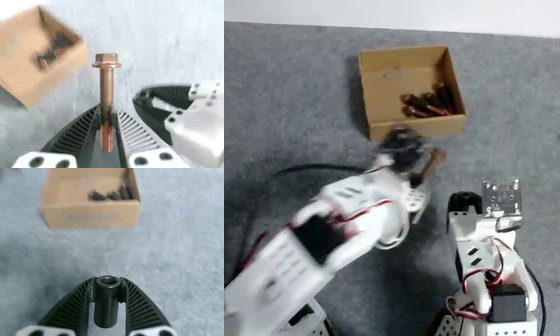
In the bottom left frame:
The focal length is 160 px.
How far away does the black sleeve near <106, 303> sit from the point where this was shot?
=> 11.3 cm.
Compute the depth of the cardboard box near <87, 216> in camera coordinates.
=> 24.6 cm.
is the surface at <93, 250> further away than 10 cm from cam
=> Yes.
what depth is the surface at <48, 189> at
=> 26.6 cm.
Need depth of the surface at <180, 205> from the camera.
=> 29.7 cm.
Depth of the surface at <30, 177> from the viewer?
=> 34.2 cm.
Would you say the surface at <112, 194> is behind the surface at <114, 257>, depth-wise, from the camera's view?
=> Yes.
